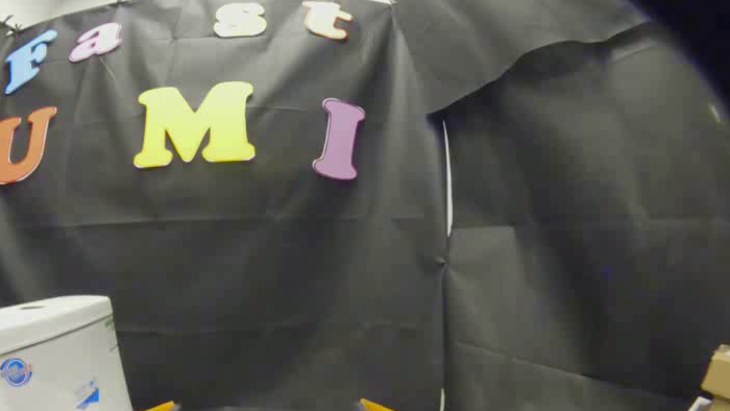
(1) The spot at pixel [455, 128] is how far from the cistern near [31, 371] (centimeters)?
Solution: Just about 123.2 centimeters.
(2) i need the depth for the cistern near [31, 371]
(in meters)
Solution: About 0.206 meters.
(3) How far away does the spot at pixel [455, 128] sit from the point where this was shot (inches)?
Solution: The camera is 41.9 inches from the spot at pixel [455, 128].
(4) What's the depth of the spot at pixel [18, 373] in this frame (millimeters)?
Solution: Roughly 179 millimeters.
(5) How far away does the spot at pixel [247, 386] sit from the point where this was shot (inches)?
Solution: Maybe 37.5 inches.
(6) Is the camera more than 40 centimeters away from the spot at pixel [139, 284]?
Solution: yes
